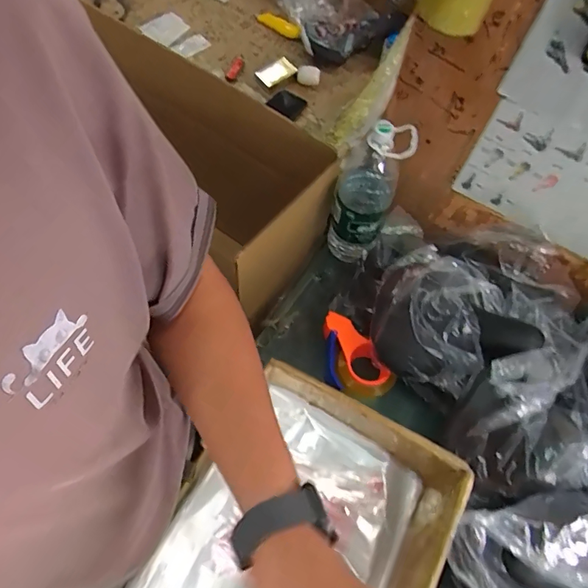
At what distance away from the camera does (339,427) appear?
0.664 m

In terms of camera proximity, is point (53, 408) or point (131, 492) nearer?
point (53, 408)

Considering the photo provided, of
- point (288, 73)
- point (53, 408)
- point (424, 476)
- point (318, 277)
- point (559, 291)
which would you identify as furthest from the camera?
point (288, 73)

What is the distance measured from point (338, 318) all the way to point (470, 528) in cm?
40.3

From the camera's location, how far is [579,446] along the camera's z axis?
0.555 meters

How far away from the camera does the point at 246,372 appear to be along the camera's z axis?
1.191 ft

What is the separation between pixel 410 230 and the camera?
2.769ft

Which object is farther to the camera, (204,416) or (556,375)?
(556,375)

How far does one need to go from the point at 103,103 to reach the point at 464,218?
0.750 m

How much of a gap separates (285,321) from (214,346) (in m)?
0.496

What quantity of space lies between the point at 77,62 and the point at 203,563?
2.110 ft

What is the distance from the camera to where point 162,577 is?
581mm

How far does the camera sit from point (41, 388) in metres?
0.212

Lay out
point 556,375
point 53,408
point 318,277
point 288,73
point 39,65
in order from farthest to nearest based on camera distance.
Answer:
1. point 288,73
2. point 318,277
3. point 556,375
4. point 53,408
5. point 39,65

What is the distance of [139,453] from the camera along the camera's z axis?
0.335 meters

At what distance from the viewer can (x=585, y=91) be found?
1.897 feet

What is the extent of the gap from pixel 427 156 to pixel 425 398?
0.429 m

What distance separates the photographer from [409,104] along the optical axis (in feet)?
2.390

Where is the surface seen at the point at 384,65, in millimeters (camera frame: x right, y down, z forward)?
(204, -516, 1003)

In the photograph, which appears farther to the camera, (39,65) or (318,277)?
(318,277)

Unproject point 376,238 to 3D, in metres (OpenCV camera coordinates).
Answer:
(0.157, -0.106, 0.849)

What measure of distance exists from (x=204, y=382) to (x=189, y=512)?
0.359 metres

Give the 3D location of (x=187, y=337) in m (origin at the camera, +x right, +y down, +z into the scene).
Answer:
(-0.090, 0.037, 0.373)
